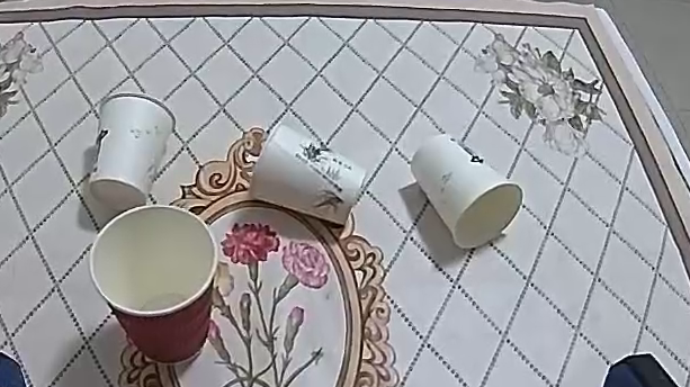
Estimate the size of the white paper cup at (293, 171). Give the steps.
True size ~ 9.1 cm
Endpoints: (259, 157), (358, 197)
Size in the image = sqrt((358 - 259)**2 + (197 - 157)**2) = 107 px
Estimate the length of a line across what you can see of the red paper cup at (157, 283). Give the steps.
True size ~ 8.3 cm
Endpoints: (93, 277), (211, 288)
Size in the image = sqrt((211 - 93)**2 + (288 - 277)**2) = 119 px
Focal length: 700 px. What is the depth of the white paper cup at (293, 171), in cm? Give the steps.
Distance from the camera = focal length * true size / size in the image = 700 * 9.1 / 107 = 59.5 cm
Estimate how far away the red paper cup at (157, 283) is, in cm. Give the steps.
Distance from the camera = focal length * true size / size in the image = 700 * 8.3 / 119 = 48.8 cm
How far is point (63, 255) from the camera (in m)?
0.585
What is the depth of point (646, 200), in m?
0.662
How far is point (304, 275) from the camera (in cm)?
58.8
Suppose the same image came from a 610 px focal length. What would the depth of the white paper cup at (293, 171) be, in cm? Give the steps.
Distance from the camera = focal length * true size / size in the image = 610 * 9.1 / 107 = 51.9 cm
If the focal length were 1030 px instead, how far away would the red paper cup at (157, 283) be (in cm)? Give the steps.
Distance from the camera = focal length * true size / size in the image = 1030 * 8.3 / 119 = 71.8 cm
